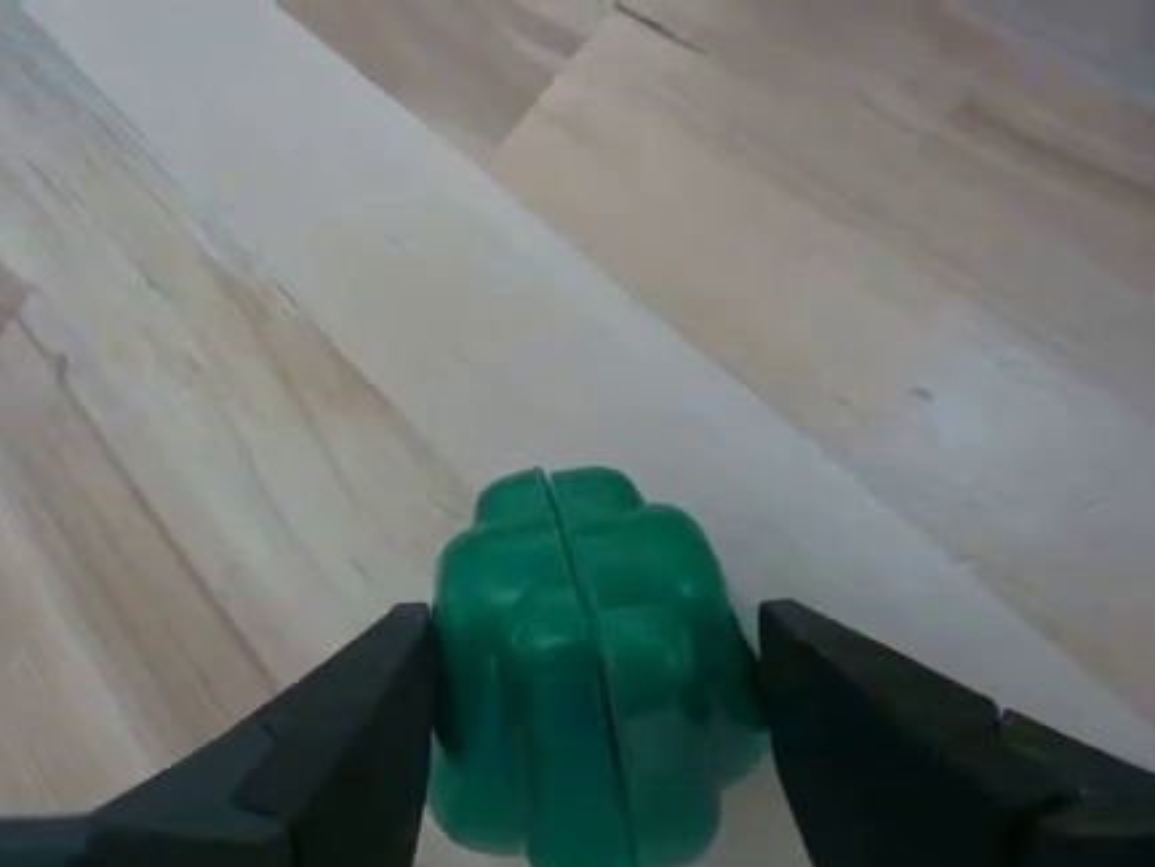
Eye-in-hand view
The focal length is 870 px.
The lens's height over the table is 13.7 centimeters.
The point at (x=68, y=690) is 0.0 centimeters above the table.
